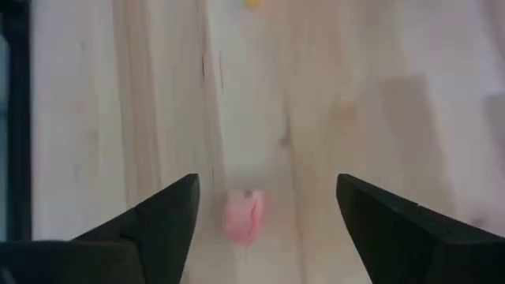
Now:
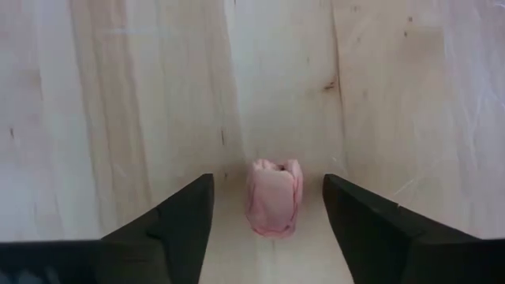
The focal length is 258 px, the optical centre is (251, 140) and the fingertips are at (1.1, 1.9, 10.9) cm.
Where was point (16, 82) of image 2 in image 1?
[80, 136]
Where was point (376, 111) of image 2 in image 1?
[315, 159]
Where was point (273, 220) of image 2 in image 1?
[239, 230]
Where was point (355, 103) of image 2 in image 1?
[301, 153]
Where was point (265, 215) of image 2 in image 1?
[234, 226]
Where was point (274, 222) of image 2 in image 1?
[241, 231]
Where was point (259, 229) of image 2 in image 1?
[229, 236]
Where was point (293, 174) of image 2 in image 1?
[252, 199]
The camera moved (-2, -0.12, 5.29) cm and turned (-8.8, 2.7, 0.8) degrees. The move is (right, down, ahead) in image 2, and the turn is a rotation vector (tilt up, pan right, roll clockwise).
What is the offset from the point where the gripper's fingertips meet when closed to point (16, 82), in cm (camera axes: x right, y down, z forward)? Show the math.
Match in image 1: (80, 136)
Lens distortion: small
With the camera's turn undone = (80, 136) rotated by (8.8, -2.7, -0.8) degrees = (59, 98)
Disparity in x = 59 - 16 = 43 px
Pixels from centre = 59 - 251 = -192 px
Depth = (focal length · move right - pixels from centre · move ahead) / disparity = (258 · (-2) - (-192) · 5.29) / 43 = (-516 - (-1015.68)) / 43 = 499.68 / 43 = 11.6 cm
Right of the camera ≈ -10.7 cm
Down from the camera ≈ -2.7 cm
Offset = (right, down, depth) - fingertips = (-10.7, -2.7, 11.6) - (1.1, 1.9, 10.9) = (-11.8, -4.6, 0.7) cm
Would the fingertips close on that exact spot? no
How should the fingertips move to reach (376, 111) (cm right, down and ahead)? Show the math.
Match in image 1: (315, 159)
Lens distortion: small
With the camera's turn undone = (315, 159) rotated by (8.8, -2.7, -0.8) degrees = (302, 118)
Disparity in x = 302 - 376 = -74 px
Pixels from centre = 302 - 251 = 51 px
Depth = (focal length · move right - pixels from centre · move ahead) / disparity = (258 · (-2) - 51 · 5.29) / (-74) = (-516 - 269.79) / (-74) = -785.79 / (-74) = 10.6 cm
Right of the camera = (x - centre x) · depth / focal length = (376 - 251) · 10.6 / 258 = 5.1 cm
Down from the camera = (y - centre y) · depth / focal length = (111 - 140) · 10.6 / 258 = -1.2 cm
Offset = (right, down, depth) - fingertips = (5.1, -1.2, 10.6) - (1.1, 1.9, 10.9) = (4.0, -3.1, -0.3) cm
Would the fingertips close on that exact spot? no
